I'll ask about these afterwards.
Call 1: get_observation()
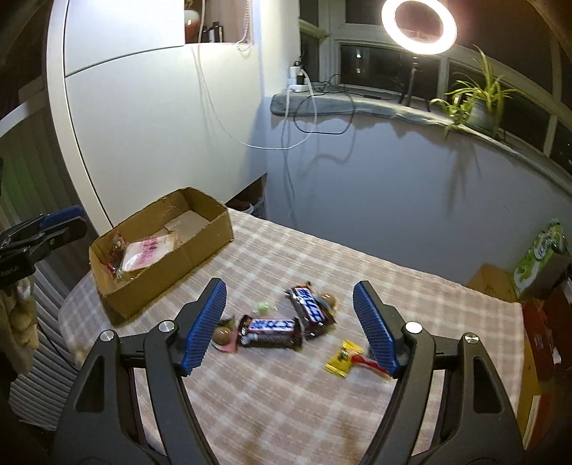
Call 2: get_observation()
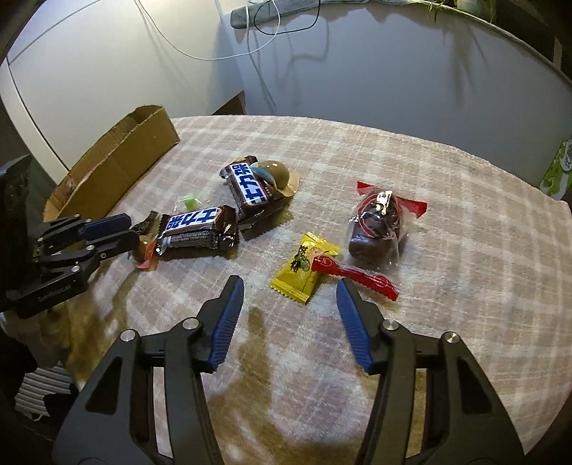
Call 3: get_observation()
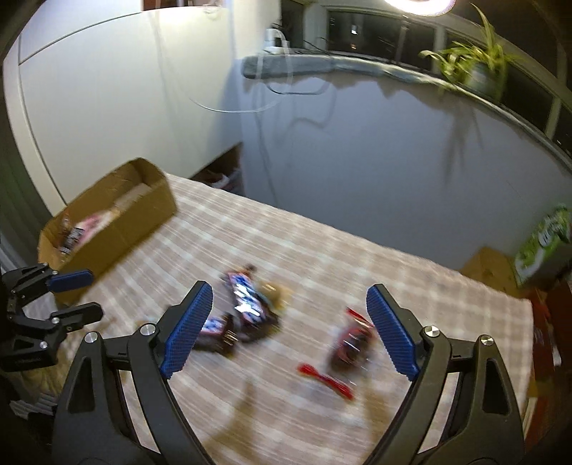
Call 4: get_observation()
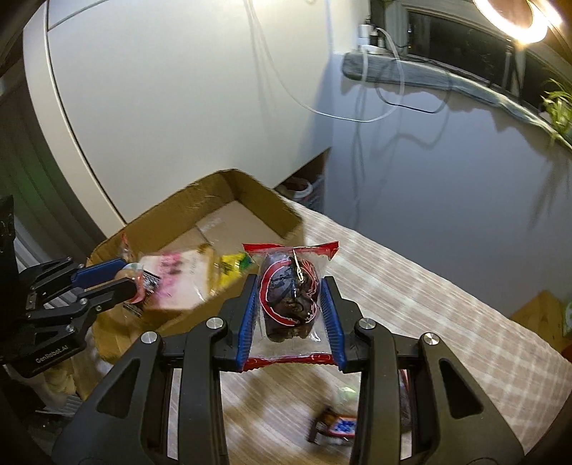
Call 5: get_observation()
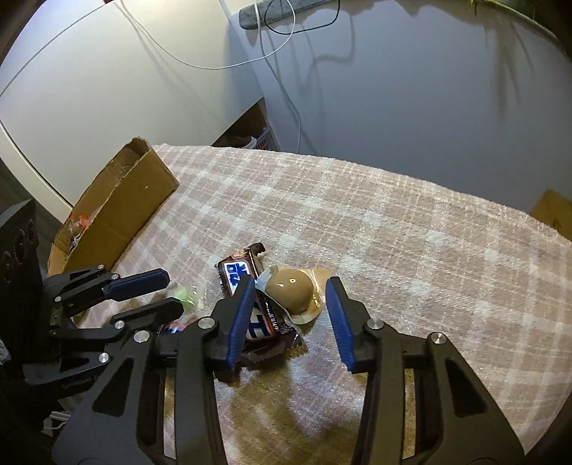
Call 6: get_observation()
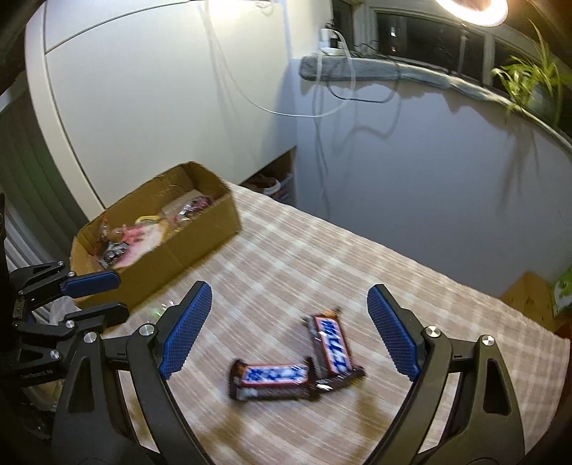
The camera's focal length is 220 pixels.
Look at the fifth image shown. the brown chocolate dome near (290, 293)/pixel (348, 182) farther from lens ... pixel (348, 182)
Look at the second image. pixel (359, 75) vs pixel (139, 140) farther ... pixel (359, 75)
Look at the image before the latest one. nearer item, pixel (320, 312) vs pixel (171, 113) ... pixel (320, 312)
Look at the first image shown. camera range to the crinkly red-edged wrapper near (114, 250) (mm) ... 310
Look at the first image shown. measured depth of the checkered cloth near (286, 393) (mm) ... 195
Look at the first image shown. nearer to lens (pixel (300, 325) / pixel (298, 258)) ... pixel (300, 325)
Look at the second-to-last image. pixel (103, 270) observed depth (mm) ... 141
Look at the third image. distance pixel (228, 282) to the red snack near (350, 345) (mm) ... 131
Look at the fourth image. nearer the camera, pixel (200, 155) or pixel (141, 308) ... pixel (141, 308)
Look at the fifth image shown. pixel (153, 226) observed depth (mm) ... 224
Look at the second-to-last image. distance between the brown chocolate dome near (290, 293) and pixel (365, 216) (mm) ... 79
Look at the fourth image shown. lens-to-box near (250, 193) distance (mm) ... 300
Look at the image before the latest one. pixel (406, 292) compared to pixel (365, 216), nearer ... pixel (406, 292)
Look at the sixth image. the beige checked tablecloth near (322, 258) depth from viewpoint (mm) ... 257
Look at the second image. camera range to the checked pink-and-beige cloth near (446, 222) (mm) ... 142
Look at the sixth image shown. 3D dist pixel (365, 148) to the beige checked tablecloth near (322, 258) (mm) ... 480
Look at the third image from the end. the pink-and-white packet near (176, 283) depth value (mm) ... 205
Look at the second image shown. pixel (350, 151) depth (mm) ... 204
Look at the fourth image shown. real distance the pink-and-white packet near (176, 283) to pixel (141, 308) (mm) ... 48
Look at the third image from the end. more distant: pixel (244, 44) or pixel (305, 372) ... pixel (244, 44)
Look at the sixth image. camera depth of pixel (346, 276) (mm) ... 235
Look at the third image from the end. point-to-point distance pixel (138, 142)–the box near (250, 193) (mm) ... 197
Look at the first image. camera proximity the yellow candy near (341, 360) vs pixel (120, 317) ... yellow candy near (341, 360)
